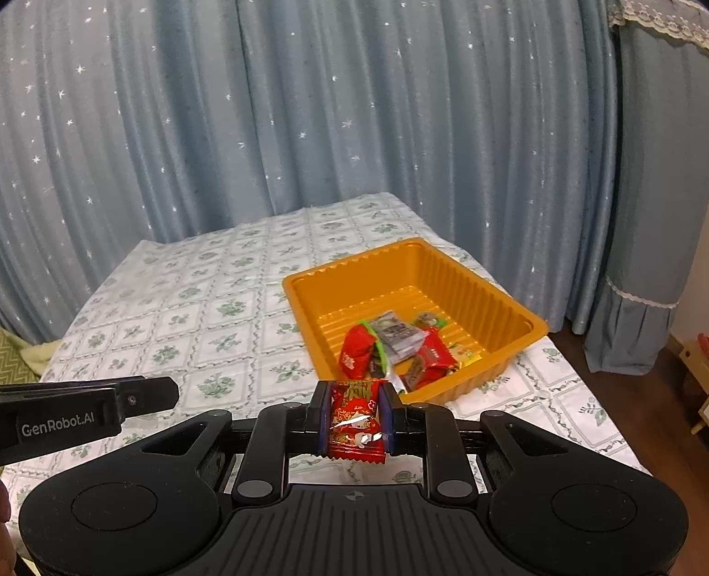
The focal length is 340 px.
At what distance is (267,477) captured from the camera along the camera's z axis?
58mm

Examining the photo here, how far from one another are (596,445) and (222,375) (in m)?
0.433

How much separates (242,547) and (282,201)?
97.5 centimetres

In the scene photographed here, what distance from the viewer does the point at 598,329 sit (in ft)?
3.801

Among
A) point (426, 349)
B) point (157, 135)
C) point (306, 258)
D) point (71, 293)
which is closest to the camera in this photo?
point (426, 349)

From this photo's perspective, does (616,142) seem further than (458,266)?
Yes

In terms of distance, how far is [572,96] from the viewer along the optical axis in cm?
88.0

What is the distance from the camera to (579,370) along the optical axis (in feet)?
3.926

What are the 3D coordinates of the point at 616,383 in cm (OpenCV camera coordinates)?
(110.8, 38.4, 108.8)

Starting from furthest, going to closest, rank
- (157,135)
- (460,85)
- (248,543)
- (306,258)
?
1. (460,85)
2. (157,135)
3. (306,258)
4. (248,543)

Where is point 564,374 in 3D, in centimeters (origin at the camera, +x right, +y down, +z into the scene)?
(23.0, 9.1, 31.4)

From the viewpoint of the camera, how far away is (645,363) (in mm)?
1041

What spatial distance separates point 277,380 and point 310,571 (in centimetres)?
36.7

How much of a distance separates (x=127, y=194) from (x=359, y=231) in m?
0.728

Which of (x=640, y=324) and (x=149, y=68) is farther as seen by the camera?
(x=640, y=324)

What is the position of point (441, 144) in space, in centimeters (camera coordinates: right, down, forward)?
(27.2, -45.5, 99.0)

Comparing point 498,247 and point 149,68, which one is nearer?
point 149,68

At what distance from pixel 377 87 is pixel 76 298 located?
1.238 m

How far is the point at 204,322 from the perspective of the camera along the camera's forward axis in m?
0.519

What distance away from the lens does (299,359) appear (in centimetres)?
41.3

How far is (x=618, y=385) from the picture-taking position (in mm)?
1077

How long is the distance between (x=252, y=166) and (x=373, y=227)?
0.404 meters

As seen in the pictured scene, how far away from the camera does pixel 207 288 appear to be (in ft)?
2.007
